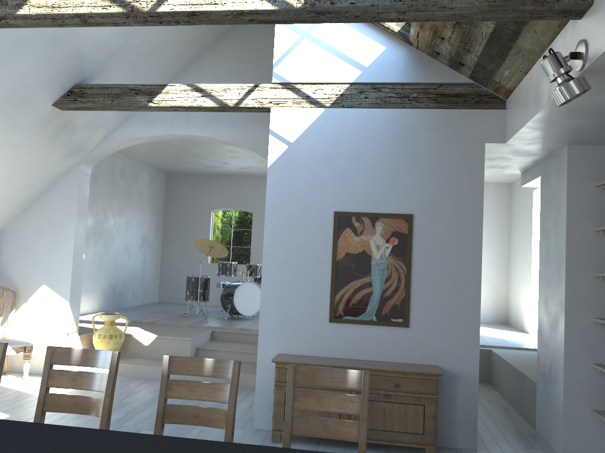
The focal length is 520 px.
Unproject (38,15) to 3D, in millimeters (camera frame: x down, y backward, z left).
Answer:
(-1364, -3384, 1704)

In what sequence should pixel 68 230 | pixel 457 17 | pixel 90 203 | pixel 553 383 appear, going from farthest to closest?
pixel 90 203
pixel 68 230
pixel 553 383
pixel 457 17

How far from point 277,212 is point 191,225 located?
7.19m

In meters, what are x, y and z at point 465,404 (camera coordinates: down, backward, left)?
(1.60, -4.70, -1.46)

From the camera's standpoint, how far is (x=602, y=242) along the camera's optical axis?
4.63 metres

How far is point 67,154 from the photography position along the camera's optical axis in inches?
253

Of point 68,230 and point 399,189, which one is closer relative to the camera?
point 399,189

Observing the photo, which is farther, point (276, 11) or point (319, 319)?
point (319, 319)

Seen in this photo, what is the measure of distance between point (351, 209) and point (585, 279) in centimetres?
216

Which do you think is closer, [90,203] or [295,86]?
[295,86]

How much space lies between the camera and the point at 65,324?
6.63 m

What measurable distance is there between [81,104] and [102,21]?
2.25 meters

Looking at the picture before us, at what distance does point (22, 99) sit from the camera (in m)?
5.14

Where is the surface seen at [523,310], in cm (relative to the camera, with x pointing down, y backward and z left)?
(156, -969, -408)

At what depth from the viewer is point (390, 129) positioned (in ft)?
16.3

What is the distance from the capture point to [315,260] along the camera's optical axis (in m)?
4.98

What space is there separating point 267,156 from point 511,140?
2.89 meters

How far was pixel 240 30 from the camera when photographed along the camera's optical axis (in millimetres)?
6591

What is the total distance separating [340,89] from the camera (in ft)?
16.7

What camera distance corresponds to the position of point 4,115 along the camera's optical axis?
5.15 m

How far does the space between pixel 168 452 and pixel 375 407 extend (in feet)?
8.44

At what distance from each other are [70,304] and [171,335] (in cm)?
140

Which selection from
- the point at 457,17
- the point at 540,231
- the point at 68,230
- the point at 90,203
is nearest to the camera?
the point at 457,17
